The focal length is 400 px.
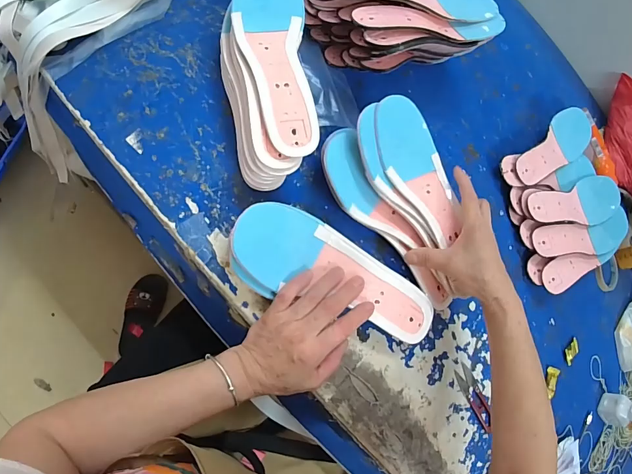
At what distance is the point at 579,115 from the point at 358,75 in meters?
0.437

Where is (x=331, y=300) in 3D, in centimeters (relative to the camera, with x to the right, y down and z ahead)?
(1.5, 6.0, 38.3)

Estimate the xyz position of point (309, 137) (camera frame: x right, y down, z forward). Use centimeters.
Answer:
(-0.5, -9.6, 38.2)

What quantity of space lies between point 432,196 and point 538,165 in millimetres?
257

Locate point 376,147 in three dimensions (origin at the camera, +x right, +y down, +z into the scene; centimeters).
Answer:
(6.5, -9.4, 41.4)

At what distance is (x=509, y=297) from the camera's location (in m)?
0.373

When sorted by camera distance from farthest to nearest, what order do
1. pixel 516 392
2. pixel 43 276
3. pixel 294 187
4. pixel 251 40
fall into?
pixel 43 276 → pixel 294 187 → pixel 251 40 → pixel 516 392

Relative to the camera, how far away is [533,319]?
0.547 metres

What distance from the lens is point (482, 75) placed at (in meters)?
0.621

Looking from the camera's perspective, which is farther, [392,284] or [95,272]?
[95,272]

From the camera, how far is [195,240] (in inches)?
15.79

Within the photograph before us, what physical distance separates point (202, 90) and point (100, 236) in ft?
2.369

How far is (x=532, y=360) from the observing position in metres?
0.343

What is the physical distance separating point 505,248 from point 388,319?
0.262 meters

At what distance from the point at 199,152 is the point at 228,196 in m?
0.060

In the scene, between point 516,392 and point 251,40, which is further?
point 251,40

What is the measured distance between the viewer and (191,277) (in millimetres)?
460

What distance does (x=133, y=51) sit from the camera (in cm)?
42.6

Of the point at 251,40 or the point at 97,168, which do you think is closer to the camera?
the point at 251,40

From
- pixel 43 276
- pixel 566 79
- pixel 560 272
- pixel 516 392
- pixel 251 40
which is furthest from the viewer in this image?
pixel 43 276

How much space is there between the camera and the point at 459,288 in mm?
409

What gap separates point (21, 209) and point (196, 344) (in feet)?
2.103

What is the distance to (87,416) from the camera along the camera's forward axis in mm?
261
